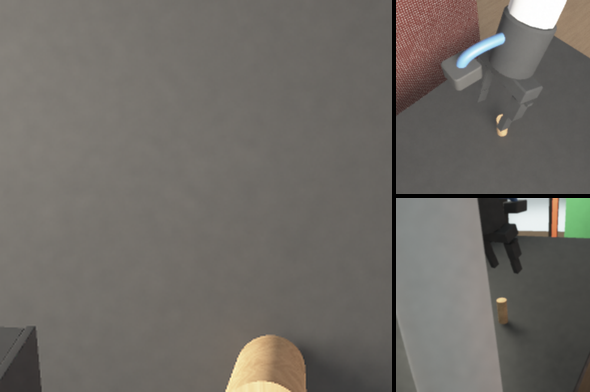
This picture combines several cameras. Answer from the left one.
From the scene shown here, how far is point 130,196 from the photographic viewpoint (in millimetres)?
262

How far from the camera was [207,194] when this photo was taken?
0.259 m

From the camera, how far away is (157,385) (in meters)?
0.261

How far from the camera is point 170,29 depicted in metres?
0.260

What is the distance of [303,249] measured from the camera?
0.832ft

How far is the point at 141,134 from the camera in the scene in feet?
0.859

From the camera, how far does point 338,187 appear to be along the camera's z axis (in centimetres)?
25.2

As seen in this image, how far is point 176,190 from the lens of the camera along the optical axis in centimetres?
26.0
